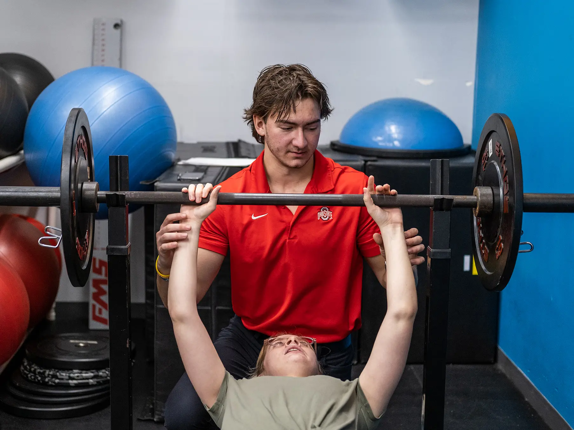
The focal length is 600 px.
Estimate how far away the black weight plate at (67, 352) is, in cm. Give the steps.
Endpoints: (26, 354), (109, 349)
Real size ≈ 39.0 cm
Size in the image = √((109 − 26)² + (354 − 349)²) = 83 px
Depth = focal length × real size ÷ size in the image = 600 × 39.0 ÷ 83 = 281.9 cm
